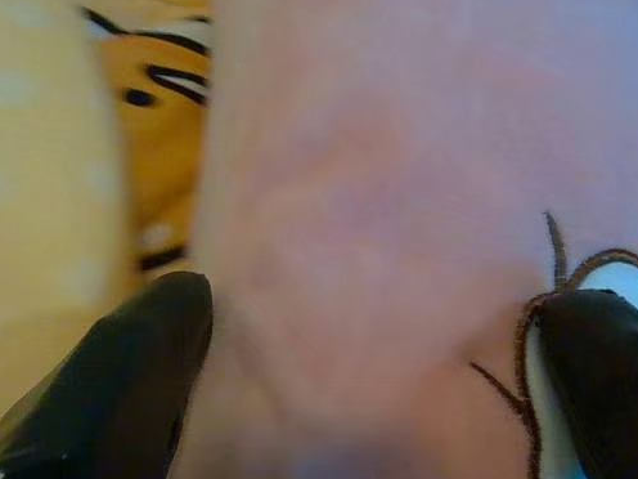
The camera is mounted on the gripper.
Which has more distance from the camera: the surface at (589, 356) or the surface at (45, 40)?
surface at (45, 40)

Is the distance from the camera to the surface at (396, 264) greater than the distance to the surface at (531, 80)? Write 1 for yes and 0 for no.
0

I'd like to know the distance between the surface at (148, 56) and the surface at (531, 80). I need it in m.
0.145

